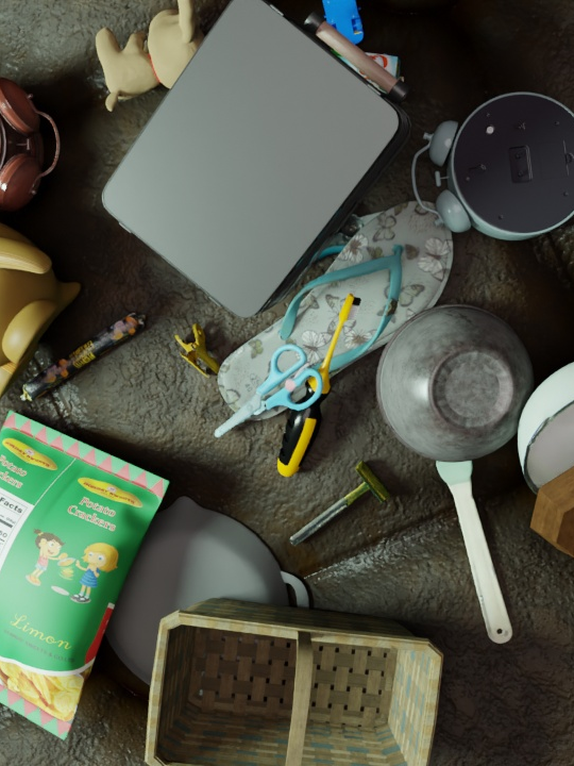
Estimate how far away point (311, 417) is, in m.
0.875
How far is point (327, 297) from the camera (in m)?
0.863
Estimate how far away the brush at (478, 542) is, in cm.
91.5
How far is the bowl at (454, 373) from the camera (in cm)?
85.9
